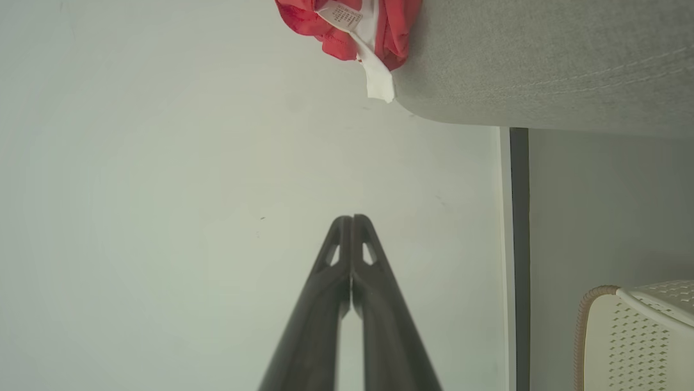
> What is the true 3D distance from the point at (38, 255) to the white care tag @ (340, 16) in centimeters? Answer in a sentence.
The point at (38, 255) and the white care tag @ (340, 16) are 70.1 centimeters apart.
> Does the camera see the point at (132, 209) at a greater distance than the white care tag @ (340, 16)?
Yes
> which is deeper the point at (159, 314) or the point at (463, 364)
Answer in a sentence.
Between the point at (463, 364) and the point at (159, 314), the one that lies farther from the camera is the point at (463, 364).
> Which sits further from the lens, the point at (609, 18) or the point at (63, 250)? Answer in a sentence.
Of the point at (63, 250) and the point at (609, 18), the more distant from the viewpoint is the point at (63, 250).
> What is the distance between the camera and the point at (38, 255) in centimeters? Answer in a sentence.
In camera coordinates, the point at (38, 255) has a depth of 57.7 centimeters.
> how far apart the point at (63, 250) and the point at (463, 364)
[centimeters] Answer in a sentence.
The actual distance between the point at (63, 250) and the point at (463, 364) is close to 89.7 centimeters.
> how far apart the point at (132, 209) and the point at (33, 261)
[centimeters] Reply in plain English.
Straight-line distance, the point at (132, 209) to the point at (33, 261): 21.1 centimeters.
